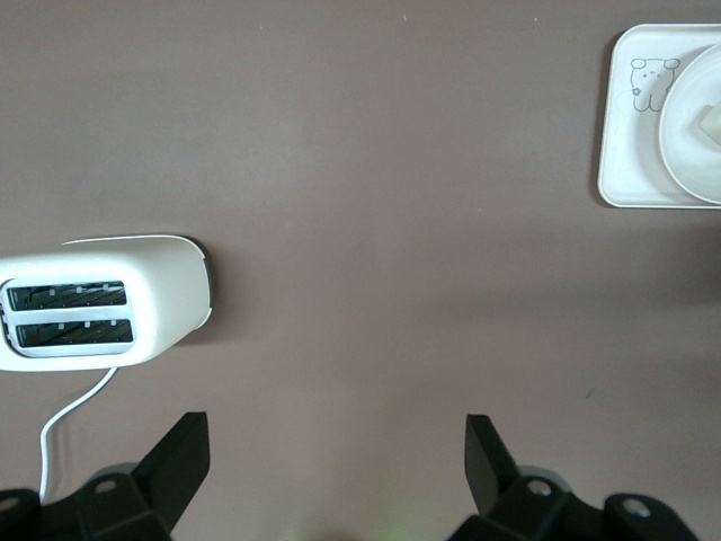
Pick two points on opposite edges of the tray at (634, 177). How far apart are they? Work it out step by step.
True size ~ 22.4 cm
Edges: (659, 25), (659, 207)
Apparent size = 207 - 25 = 182 px
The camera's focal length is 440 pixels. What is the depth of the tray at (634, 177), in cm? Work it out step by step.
Distance = focal length * true size / apparent size = 440 * 22.4 / 182 = 54.2 cm
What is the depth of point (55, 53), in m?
0.557
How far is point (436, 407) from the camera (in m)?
0.639
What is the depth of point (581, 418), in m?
0.638
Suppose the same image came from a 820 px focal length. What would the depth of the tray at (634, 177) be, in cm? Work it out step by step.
Distance = focal length * true size / apparent size = 820 * 22.4 / 182 = 100.9 cm
